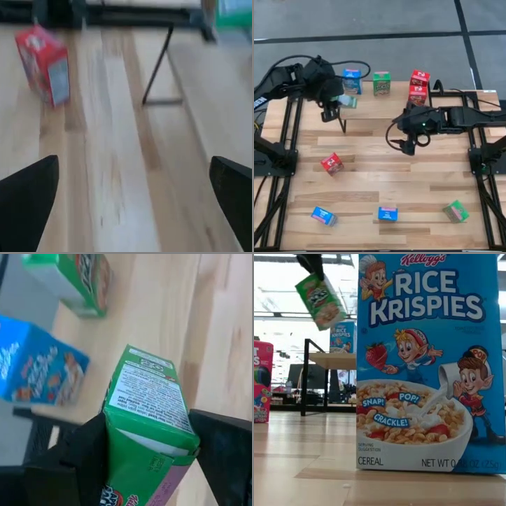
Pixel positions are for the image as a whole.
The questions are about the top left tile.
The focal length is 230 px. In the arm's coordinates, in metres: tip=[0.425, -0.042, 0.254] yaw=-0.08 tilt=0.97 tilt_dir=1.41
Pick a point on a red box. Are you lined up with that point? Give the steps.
Red box: pixel (45, 66)
Going straight down, the gripper lands at: (100, 243)
Error right in the picture ≈ -0.097 m
Error up in the picture ≈ 0.215 m
Picture right, in the arm's axes = (cos(yaw), sin(yaw)) = (cos(-0.08), sin(-0.08)) = (0.997, -0.080)
Picture up, in the arm's axes = (-sin(yaw), cos(yaw)) = (0.080, 0.997)
Move = error right × picture right + error up × picture up = -0.097 × (0.997, -0.080) + 0.215 × (0.080, 0.997) = (-0.080, 0.222) m
New position = tip + move = (0.425, -0.042) + (-0.080, 0.222) = (0.345, 0.180) m
Distance to move = √((-0.080)² + 0.222²) = 0.236 m
Lined up (within 0.02 m)? 0.236 ≥ 0.02, so no
